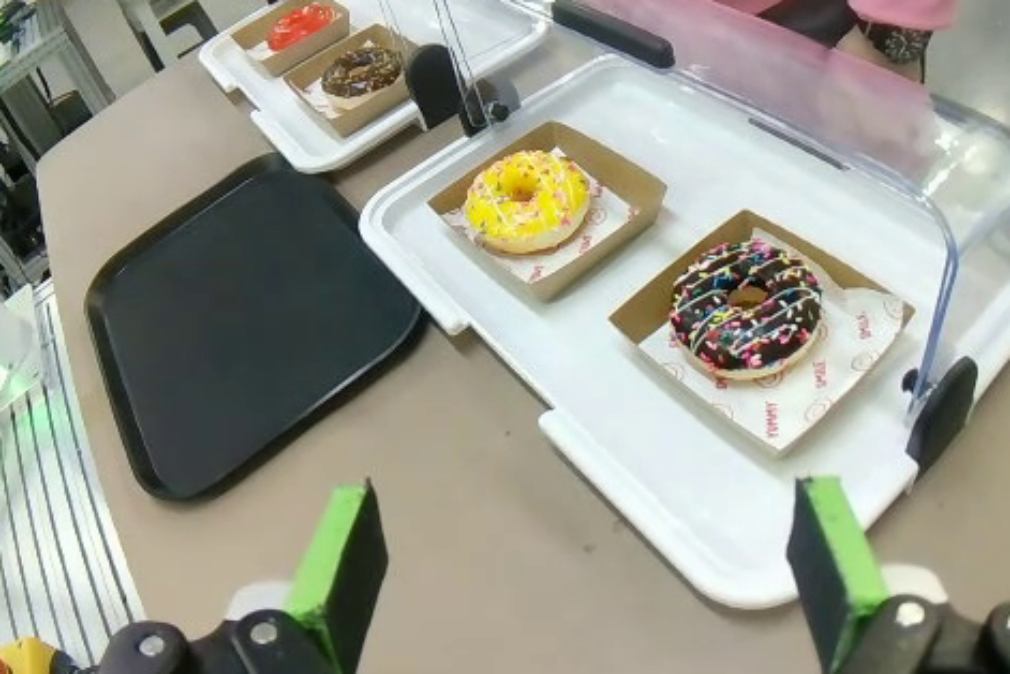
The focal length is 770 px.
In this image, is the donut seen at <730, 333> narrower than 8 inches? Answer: yes
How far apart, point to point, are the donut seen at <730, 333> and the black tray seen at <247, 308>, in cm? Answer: 39.7 centimetres
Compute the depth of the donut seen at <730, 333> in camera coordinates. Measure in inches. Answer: 17.3 inches
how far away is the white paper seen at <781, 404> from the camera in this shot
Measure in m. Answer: 0.432 metres
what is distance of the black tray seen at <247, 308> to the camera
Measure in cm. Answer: 61.0 centimetres
